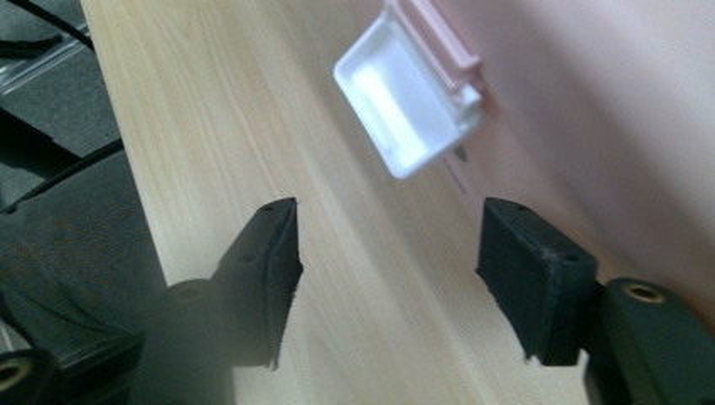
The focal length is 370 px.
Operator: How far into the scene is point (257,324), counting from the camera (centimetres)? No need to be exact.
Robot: Roughly 7 centimetres from the viewpoint.
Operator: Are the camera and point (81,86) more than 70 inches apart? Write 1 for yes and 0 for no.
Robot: 0
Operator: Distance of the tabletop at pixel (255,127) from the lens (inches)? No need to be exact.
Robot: Around 9 inches.
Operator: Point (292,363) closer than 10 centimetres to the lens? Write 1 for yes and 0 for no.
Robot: 0
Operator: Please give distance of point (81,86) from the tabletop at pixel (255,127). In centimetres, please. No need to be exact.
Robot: Around 123 centimetres, point to point.
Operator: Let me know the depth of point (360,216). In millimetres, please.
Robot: It's about 216 millimetres away.
